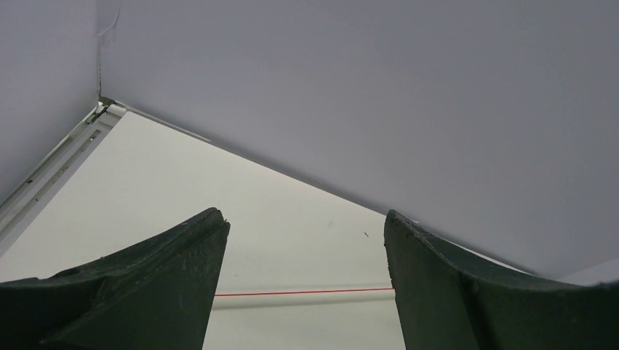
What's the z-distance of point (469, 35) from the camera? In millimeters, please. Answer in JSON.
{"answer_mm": 428}
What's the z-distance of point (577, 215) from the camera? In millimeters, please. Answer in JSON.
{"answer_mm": 670}
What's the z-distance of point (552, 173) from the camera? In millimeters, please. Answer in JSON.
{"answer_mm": 592}
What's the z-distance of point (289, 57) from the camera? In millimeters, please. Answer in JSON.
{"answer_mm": 487}
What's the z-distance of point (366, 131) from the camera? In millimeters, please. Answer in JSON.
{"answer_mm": 573}
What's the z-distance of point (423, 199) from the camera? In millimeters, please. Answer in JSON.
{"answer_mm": 691}
